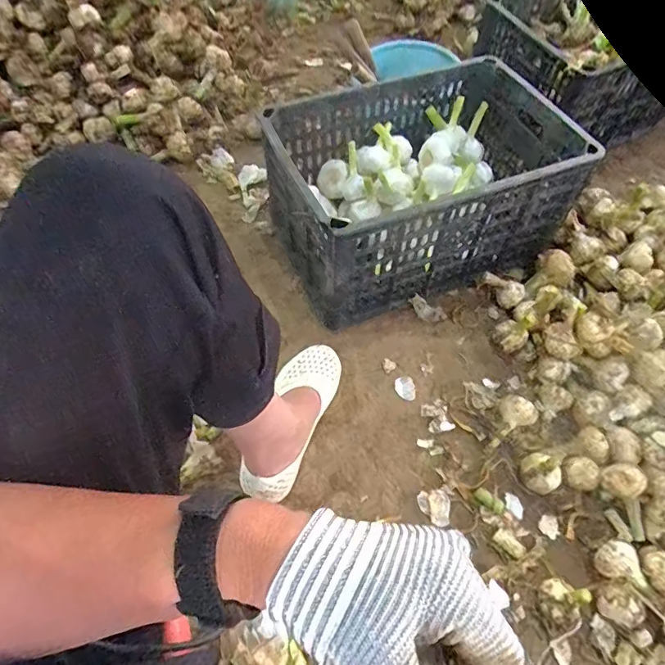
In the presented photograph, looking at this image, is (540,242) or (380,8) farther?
(380,8)

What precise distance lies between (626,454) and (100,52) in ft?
3.90

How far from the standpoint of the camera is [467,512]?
0.62 m

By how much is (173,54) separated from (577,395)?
1.05 meters

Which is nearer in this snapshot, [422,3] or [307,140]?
[307,140]

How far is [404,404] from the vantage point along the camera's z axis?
27.04 inches

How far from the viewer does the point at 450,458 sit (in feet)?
2.14

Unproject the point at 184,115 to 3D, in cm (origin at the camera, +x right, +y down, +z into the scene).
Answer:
(-30.0, -44.1, 94.1)

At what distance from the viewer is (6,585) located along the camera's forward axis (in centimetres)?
22.6

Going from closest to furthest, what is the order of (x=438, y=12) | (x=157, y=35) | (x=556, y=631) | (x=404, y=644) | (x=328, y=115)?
(x=404, y=644) < (x=556, y=631) < (x=328, y=115) < (x=157, y=35) < (x=438, y=12)

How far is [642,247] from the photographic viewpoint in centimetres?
78.4

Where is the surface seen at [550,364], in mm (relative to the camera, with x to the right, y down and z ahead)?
(325, 48, 691)

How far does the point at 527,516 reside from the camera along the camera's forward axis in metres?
0.62

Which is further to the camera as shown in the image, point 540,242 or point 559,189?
point 540,242

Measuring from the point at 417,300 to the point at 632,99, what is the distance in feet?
1.98

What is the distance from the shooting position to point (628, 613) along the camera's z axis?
20.90 inches

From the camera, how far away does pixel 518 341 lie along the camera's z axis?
72.3 centimetres

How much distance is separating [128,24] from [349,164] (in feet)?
1.83

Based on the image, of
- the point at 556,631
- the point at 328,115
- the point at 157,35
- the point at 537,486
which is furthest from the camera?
the point at 157,35

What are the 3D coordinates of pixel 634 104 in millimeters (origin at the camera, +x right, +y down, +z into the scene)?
(587, -444, 903)

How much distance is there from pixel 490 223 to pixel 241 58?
2.668 feet

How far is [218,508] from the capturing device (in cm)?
23.3

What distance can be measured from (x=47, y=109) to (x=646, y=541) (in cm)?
126.6
